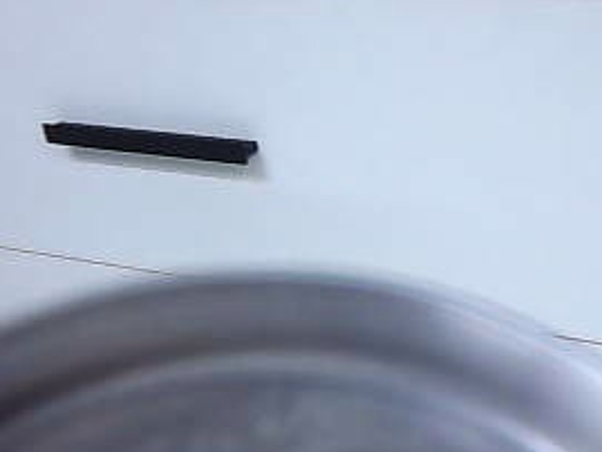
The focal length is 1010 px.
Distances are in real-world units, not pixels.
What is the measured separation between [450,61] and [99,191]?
27.5 centimetres

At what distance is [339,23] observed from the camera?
0.53 meters

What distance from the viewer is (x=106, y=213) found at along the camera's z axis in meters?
0.69

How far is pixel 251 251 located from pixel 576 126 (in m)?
0.23

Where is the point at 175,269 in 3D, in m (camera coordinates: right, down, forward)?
(-0.081, 0.029, 0.680)

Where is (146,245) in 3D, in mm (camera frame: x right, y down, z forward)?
(-99, 13, 684)

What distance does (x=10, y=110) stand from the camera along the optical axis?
0.69 meters

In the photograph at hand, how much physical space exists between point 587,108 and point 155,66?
259 mm

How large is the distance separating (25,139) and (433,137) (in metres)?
0.29

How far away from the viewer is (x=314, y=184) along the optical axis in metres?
0.59

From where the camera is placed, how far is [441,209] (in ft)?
1.80

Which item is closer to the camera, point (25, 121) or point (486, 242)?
point (486, 242)

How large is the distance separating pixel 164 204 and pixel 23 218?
0.13m

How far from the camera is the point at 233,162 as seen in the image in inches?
23.45

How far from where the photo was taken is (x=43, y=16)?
638 mm

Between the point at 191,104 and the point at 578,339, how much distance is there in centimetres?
26.1

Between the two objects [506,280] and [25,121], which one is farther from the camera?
[25,121]

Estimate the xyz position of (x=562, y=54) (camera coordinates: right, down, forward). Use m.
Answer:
(0.124, -0.082, 0.475)

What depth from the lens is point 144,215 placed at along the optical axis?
2.204 ft

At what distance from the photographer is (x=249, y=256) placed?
64.0 centimetres
